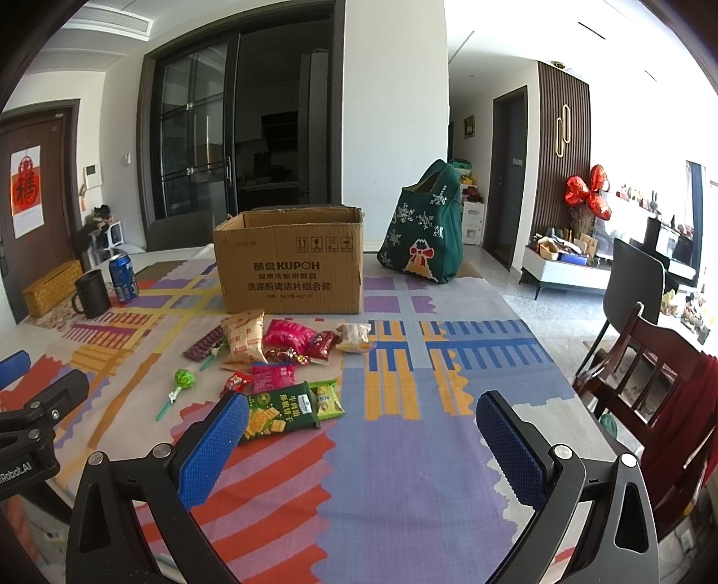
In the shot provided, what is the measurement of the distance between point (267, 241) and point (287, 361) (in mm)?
176

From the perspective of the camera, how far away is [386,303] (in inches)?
19.11

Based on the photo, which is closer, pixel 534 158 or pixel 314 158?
pixel 314 158

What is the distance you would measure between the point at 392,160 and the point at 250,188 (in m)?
2.619

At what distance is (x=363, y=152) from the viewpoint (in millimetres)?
1358

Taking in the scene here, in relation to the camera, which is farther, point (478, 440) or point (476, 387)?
point (476, 387)

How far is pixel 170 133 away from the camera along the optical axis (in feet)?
4.391

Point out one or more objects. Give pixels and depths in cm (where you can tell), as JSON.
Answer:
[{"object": "wooden chair", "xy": [672, 352]}, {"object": "box", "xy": [291, 265], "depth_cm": 39.6}, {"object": "dark green cracker pack", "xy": [281, 410], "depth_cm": 24.8}]

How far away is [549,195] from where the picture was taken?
2009 mm

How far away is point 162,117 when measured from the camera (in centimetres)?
125.4

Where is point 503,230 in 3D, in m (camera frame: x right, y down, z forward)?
(1.814, -1.024, 3.151)

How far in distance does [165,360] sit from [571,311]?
268.7cm

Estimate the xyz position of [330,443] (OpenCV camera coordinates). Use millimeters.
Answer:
(-31, 126, 239)

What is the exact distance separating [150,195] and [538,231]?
3.377m

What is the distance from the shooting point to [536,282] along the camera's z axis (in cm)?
215.1

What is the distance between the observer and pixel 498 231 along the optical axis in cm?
328.2

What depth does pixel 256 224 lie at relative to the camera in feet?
1.633

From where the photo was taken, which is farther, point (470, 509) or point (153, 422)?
point (153, 422)
